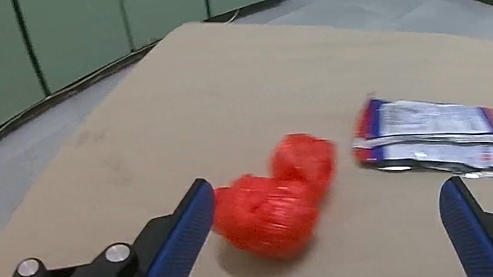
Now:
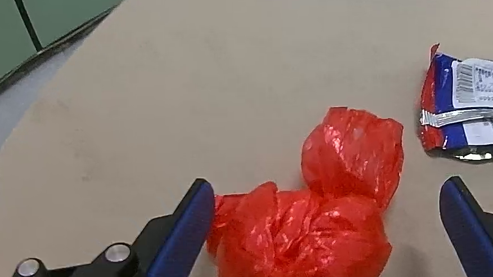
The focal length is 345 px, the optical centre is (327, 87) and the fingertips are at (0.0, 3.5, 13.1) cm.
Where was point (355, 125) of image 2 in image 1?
[299, 142]
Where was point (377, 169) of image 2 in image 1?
[314, 168]
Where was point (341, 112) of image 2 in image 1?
[292, 136]
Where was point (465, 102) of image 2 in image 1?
[390, 131]
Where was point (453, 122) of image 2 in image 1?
[378, 145]
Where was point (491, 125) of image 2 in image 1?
[408, 146]
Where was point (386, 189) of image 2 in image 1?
[319, 180]
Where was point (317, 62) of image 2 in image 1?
[287, 106]
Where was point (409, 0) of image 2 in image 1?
[362, 59]
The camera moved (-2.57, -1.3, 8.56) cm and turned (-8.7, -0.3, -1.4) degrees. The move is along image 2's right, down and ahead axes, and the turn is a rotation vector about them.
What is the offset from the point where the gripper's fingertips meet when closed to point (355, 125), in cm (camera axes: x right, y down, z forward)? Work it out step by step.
Same point in image 1: (299, 142)
Lens distortion: small
Without the rotation = (299, 142) rotated by (8.7, 0.3, 1.4) degrees = (300, 88)
Shift in x = 300 − 355 = -55 px
Pixels from centre = 300 − 327 = -27 px
Depth = (focal length × move right − pixels from centre × move ahead) / shift = (345 × (-2.57) − (-27) × 8.56) / (-55) = (-886.65 − (-231.12)) / (-55) = -655.53 / (-55) = 11.9 cm
Right of the camera = (x − centre x) × depth / focal length = (355 − 327) × 11.9 / 345 = 1.0 cm
Down from the camera = (y − centre y) × depth / focal length = (125 − 87) × 11.9 / 345 = 1.3 cm
Offset = (right, down, depth) − fingertips = (1.0, 1.3, 11.9) − (0.0, 3.5, 13.1) = (1.0, -2.2, -1.2) cm
Would closing now pinch that exact spot? no
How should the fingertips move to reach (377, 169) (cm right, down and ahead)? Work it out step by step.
Same point in image 1: (314, 168)
Lens distortion: small
Without the rotation = (314, 168) rotated by (8.7, 0.3, 1.4) degrees = (315, 114)
Shift in x = 315 − 377 = -62 px
Pixels from centre = 315 − 327 = -12 px
Depth = (focal length × move right − pixels from centre × move ahead) / shift = (345 × (-2.57) − (-12) × 8.56) / (-62) = (-886.65 − (-102.72)) / (-62) = -783.93 / (-62) = 12.6 cm
Right of the camera = (x − centre x) × depth / focal length = (377 − 327) × 12.6 / 345 = 1.8 cm
Down from the camera = (y − centre y) × depth / focal length = (169 − 87) × 12.6 / 345 = 3.0 cm
Offset = (right, down, depth) − fingertips = (1.8, 3.0, 12.6) − (0.0, 3.5, 13.1) = (1.8, -0.5, -0.5) cm
Would closing now pinch that exact spot? yes
